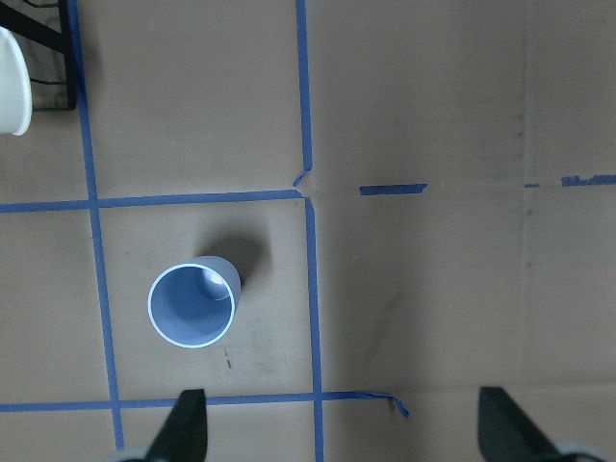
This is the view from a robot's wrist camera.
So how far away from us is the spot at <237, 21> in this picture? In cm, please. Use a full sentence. From the lens, the spot at <237, 21> is about 46.6 centimeters away.
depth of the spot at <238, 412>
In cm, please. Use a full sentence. The spot at <238, 412> sits 52.8 centimeters from the camera.
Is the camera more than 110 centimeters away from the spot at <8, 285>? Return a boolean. false
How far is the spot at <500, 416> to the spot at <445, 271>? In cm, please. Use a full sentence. The distance of the spot at <500, 416> from the spot at <445, 271> is about 38.6 centimeters.
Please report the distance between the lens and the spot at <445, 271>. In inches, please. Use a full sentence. From the lens, the spot at <445, 271> is about 19.8 inches away.
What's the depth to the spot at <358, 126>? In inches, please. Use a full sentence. The spot at <358, 126> has a depth from the camera of 18.9 inches.
